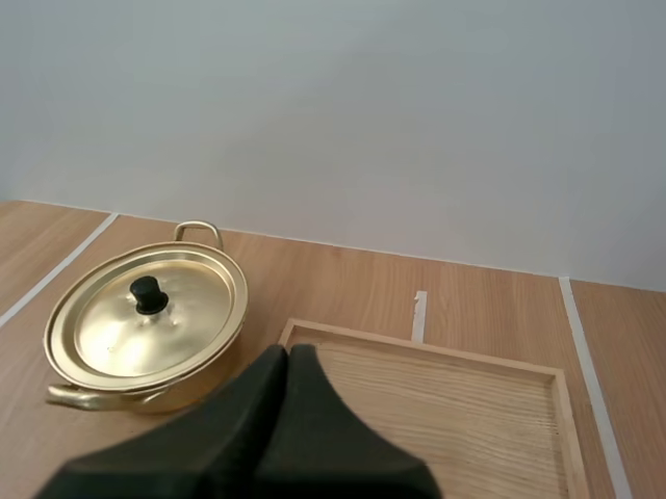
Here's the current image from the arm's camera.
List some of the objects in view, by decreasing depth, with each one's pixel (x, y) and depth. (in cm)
1. wooden tray: [484, 426], 33.8 cm
2. gold metal pot: [148, 329], 33.7 cm

